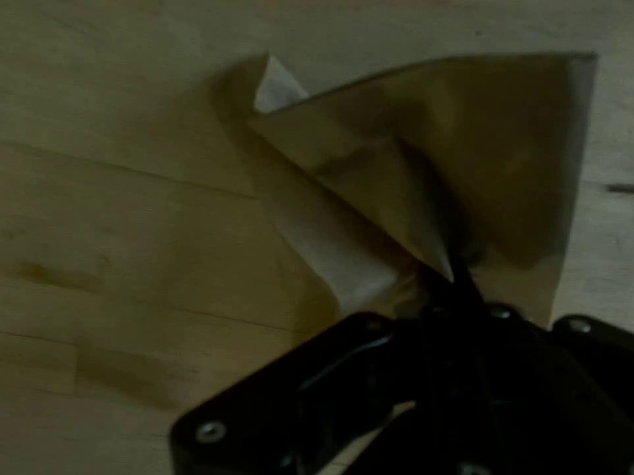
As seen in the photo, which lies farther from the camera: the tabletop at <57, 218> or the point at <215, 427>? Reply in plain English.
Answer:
The tabletop at <57, 218> lies farther out.
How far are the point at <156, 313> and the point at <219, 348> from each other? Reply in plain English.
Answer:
Just about 26 mm.
